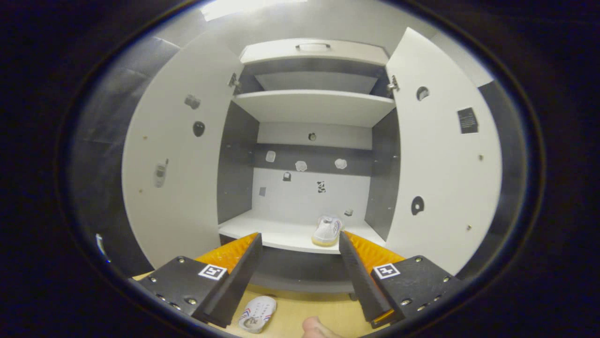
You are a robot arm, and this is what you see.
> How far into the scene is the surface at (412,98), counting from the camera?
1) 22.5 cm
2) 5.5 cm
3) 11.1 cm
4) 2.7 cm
1
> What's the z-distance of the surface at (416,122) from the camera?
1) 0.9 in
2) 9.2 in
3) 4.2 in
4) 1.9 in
2
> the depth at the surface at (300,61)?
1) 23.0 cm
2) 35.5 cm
2
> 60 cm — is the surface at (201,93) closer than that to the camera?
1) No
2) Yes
2
